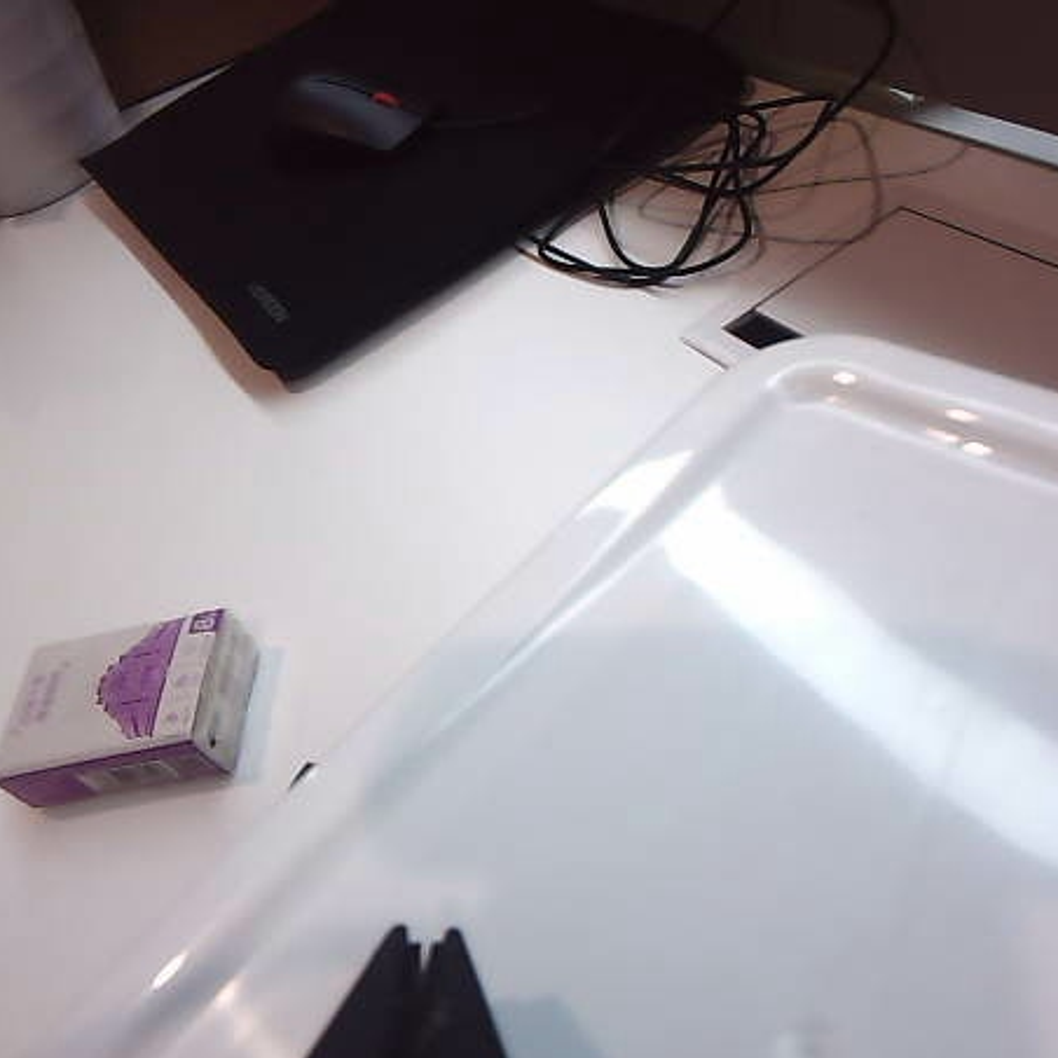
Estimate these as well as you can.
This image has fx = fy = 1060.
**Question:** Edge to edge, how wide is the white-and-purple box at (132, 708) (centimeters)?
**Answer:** 5.4 centimeters

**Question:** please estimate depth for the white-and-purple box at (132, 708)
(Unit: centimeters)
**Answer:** 34.1 centimeters

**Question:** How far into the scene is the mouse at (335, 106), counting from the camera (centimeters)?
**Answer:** 56.5 centimeters

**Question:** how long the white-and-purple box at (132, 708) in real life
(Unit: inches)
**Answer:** 3.1 inches

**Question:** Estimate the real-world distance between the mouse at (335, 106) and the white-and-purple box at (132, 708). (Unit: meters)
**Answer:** 0.364 meters

